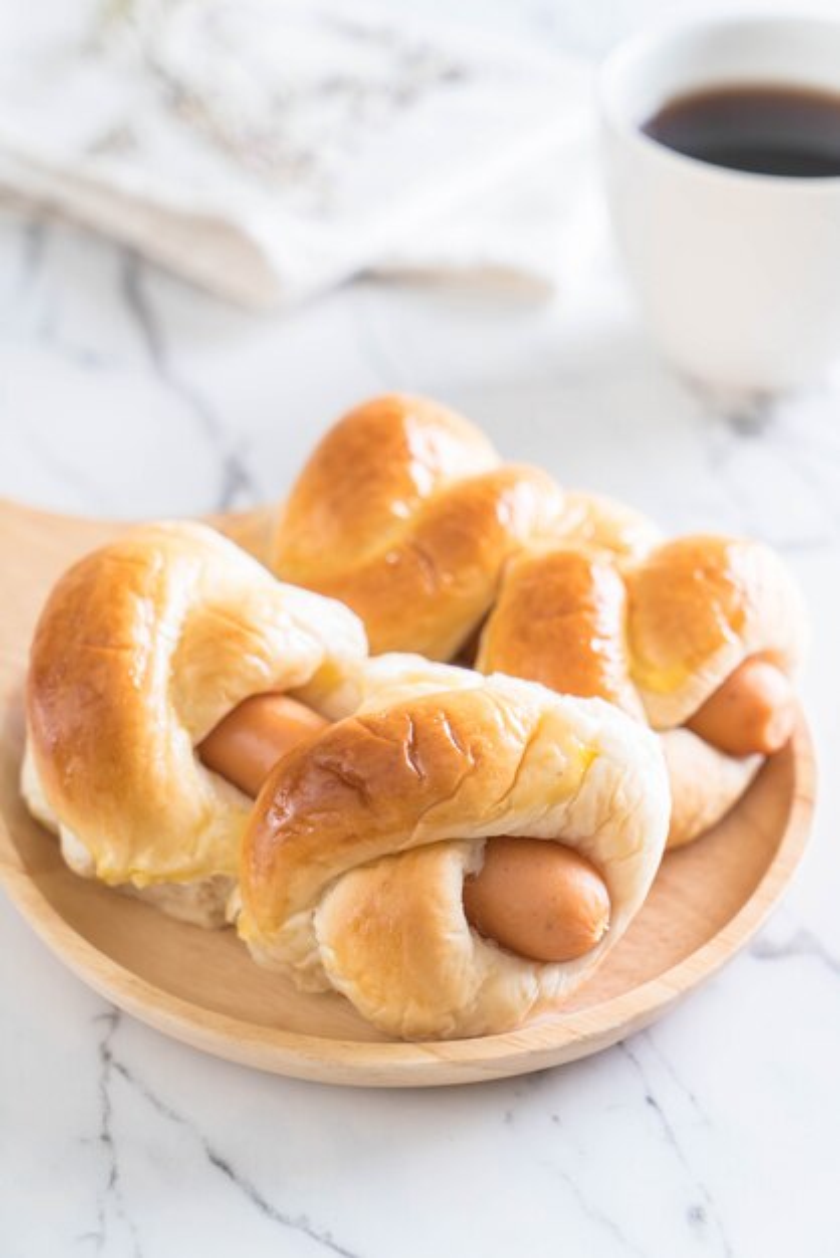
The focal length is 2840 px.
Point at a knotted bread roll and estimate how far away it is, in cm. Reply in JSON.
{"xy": [431, 832], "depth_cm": 59.3}
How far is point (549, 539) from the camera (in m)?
0.685
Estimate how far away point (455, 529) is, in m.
0.681
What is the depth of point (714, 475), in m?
0.827
